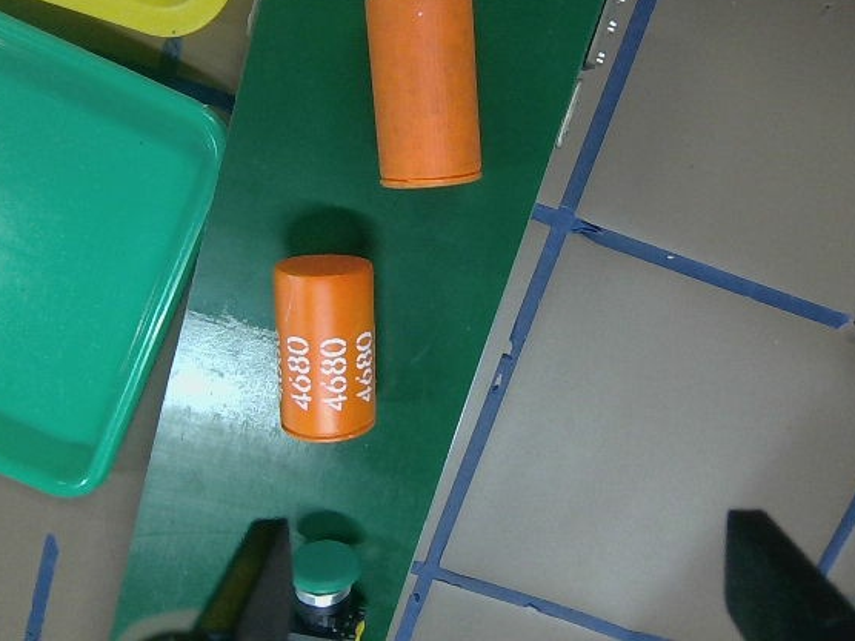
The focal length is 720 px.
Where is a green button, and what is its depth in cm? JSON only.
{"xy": [326, 564], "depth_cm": 36.9}
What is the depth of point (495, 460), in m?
0.451
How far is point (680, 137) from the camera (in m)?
0.407
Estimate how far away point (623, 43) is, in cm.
39.5
